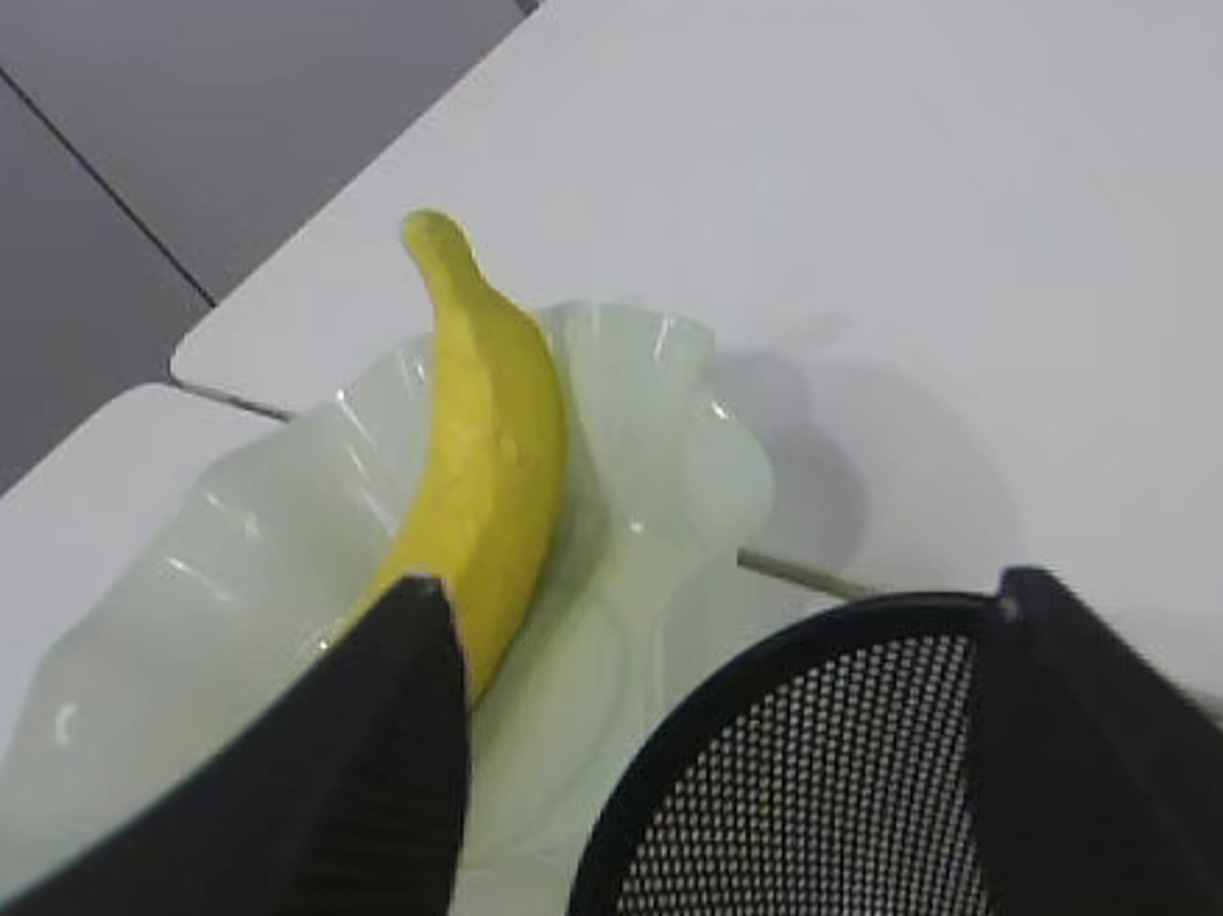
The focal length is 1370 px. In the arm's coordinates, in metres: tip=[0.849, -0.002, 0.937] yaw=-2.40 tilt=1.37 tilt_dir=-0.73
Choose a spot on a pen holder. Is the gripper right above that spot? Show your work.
Pen holder: at (799, 878)
Spot straight below the gripper: below the image
Gap right in the image ≈ -0.030 m
Gap up in the image ≈ 0.034 m
Image right, in the arm's axes = (cos(yaw), sin(yaw)) = (cos(-2.40), sin(-2.40)) = (-0.737, -0.675)
Image up, in the arm's axes = (-sin(yaw), cos(yaw)) = (0.675, -0.737)
Move = gap right * image right + gap up * image up = -0.030 * (-0.737, -0.675) + 0.034 * (0.675, -0.737) = (0.045, -0.005) m
Goal = tip + move = (0.849, -0.002) + (0.045, -0.005) = (0.894, -0.007) m
Length of the move = sqrt(0.045^2 + (-0.005)^2) = 0.045 m
Lined up (within 0.02 m)? 0.045 >= 0.02, so no
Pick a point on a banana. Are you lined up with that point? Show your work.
Banana: at (487, 448)
Spot straight below the gripper: below the image
Gap right in the image ≈ -0.125 m
Gap up in the image ≈ 0.204 m
Image right, in the arm's axes = (cos(yaw), sin(yaw)) = (cos(-2.40), sin(-2.40)) = (-0.737, -0.675)
Image up, in the arm's axes = (-sin(yaw), cos(yaw)) = (0.675, -0.737)
Move = gap right * image right + gap up * image up = -0.125 * (-0.737, -0.675) + 0.204 * (0.675, -0.737) = (0.230, -0.066) m
Goal = tip + move = (0.849, -0.002) + (0.230, -0.066) = (1.079, -0.068) m
Length of the move = sqrt(0.230^2 + (-0.066)^2) = 0.239 m
Lined up (within 0.02 m)? 0.239 >= 0.02, so no
